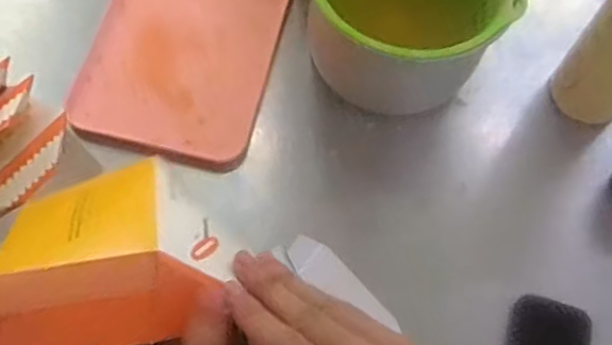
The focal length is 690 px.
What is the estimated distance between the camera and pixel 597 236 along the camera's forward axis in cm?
83.9

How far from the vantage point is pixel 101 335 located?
352mm

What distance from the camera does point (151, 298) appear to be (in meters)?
0.36

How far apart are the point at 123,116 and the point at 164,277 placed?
0.50 m

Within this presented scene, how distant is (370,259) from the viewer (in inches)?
32.54

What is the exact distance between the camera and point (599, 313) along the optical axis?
2.602 feet

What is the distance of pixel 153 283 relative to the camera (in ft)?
1.17

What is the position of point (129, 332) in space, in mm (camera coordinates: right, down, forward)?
(-91, 83, 356)

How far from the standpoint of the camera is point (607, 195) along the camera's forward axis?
2.728ft

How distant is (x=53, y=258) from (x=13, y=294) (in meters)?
0.03

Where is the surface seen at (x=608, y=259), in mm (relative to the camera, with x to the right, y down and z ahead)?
(351, 101, 825)

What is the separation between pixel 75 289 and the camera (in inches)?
13.67

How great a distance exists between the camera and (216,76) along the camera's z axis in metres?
0.86

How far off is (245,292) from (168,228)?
5.6 centimetres

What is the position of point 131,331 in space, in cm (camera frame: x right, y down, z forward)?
(-9.0, 8.2, 35.6)
